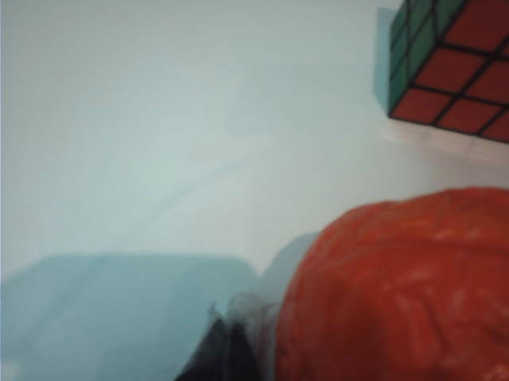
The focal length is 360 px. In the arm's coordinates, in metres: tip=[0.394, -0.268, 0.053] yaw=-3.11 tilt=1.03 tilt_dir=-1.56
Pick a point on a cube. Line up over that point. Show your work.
Cube: at (449, 44)
Spot straight below the gripper: (227, 341)
Gap right in the image ≈ 0.066 m
Gap up in the image ≈ 0.085 m
Image right, in the arm's axes = (cos(yaw), sin(yaw)) = (cos(-3.11), sin(-3.11)) = (-1.000, -0.032)
Image up, in the arm's axes = (-sin(yaw), cos(yaw)) = (0.032, -1.000)
Move = gap right × image right + gap up × image up = 0.066 × (-1.000, -0.032) + 0.085 × (0.032, -1.000) = (-0.063, -0.087) m
New position = tip + move = (0.394, -0.268) + (-0.063, -0.087) = (0.331, -0.355) m
Length of the move = √((-0.063)² + (-0.087)²) = 0.107 m
Lined up before the move (within 0.02 m)? 0.107 ≥ 0.02, so no
